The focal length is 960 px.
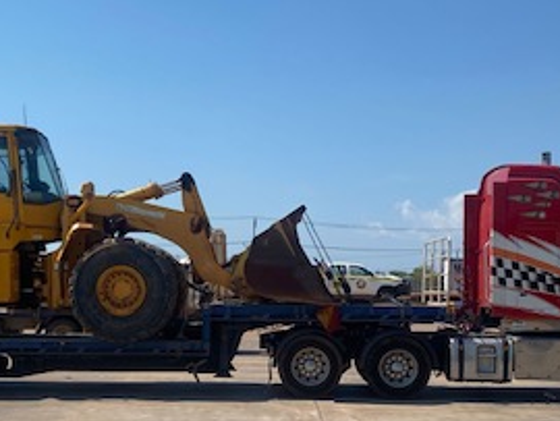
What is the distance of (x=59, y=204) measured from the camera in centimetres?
1513

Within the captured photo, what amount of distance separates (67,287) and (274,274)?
3289mm

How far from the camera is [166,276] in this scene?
14338 mm

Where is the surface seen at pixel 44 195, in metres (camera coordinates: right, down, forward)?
(-3.70, -0.22, 15.05)

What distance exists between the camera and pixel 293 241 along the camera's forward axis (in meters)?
14.8

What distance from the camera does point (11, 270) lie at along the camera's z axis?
14.8 meters

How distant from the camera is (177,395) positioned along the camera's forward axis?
15.1 meters

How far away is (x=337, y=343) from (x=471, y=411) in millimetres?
2374

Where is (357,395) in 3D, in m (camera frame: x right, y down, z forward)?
(1.25, 2.98, 15.29)

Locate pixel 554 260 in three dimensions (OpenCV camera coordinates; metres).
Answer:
(4.15, 0.77, 14.65)

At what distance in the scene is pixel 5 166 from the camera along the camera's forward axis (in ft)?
48.6

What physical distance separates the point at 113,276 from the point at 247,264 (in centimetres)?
208

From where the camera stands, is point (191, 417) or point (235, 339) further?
point (235, 339)

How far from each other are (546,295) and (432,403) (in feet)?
7.84

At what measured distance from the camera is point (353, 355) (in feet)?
49.1

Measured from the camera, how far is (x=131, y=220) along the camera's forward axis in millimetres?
15158

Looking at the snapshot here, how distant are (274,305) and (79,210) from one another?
3.41 m

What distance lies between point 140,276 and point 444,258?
5181 millimetres

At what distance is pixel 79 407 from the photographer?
13.4 meters

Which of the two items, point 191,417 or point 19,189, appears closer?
point 191,417

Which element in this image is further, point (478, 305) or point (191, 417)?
point (478, 305)
